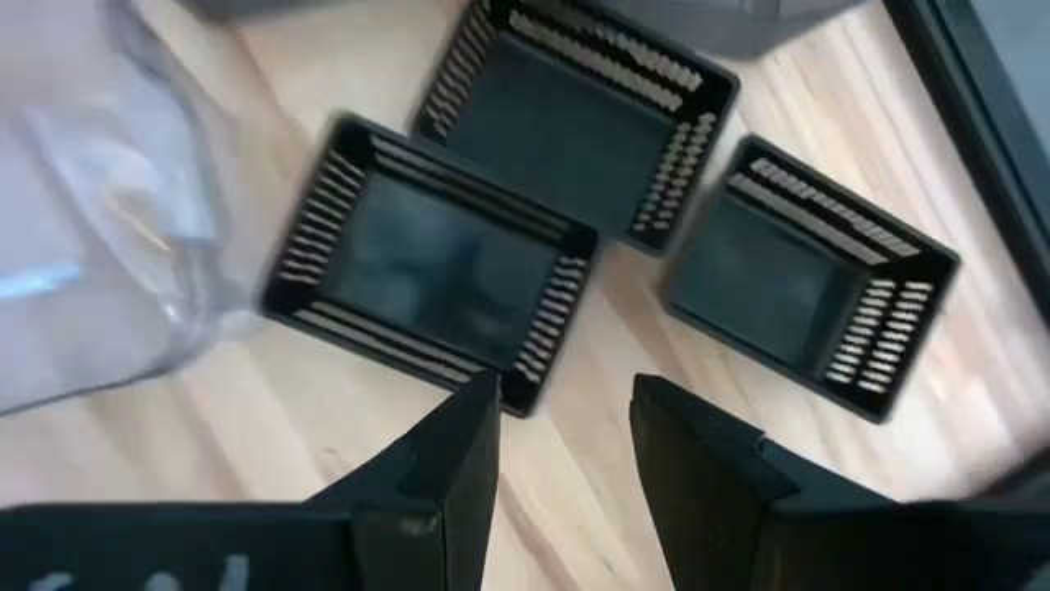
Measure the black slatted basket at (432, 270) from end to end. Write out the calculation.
Physical size ~ 15.6 cm
Edge pixels: (299, 211), (567, 321)
Apparent size = sqrt((567 - 299)**2 + (321 - 211)**2) = 290 px
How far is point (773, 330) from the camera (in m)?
0.359
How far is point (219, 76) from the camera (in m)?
0.316
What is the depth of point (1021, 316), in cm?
38.2
